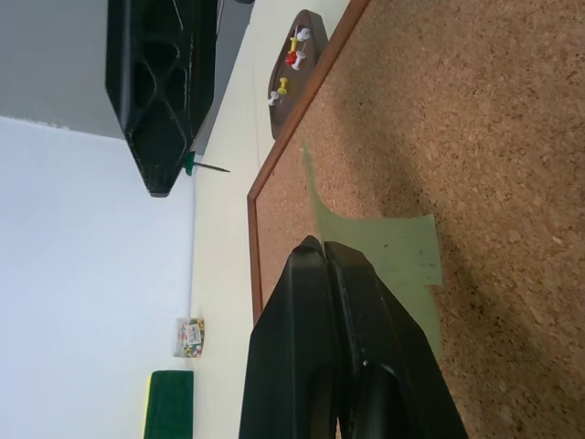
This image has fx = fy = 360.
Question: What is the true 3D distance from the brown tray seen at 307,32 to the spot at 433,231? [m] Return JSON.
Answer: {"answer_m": 0.220}

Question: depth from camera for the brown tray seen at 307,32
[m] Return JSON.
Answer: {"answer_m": 0.281}

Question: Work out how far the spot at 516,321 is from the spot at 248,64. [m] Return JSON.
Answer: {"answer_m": 0.537}

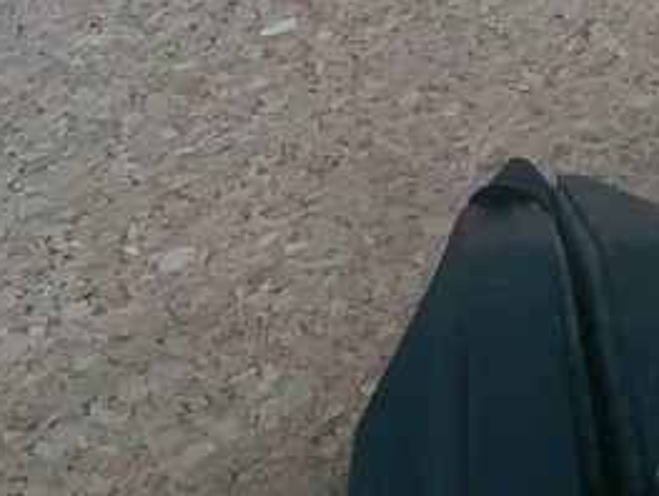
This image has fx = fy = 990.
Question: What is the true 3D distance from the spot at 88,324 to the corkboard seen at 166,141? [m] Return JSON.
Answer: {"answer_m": 0.024}

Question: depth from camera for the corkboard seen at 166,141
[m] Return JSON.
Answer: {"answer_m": 0.117}

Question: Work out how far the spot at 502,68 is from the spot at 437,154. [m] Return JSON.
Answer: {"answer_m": 0.016}

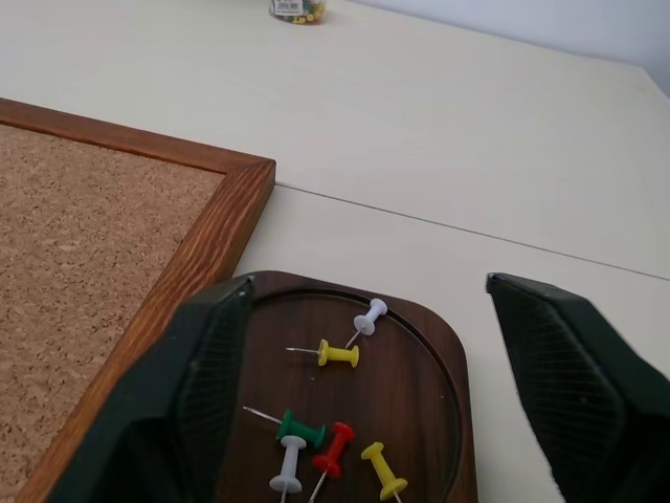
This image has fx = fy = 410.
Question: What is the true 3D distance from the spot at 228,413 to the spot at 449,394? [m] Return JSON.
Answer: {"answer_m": 0.085}

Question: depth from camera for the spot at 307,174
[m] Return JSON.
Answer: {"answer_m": 0.233}

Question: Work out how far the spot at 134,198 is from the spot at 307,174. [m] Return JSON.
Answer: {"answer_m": 0.095}

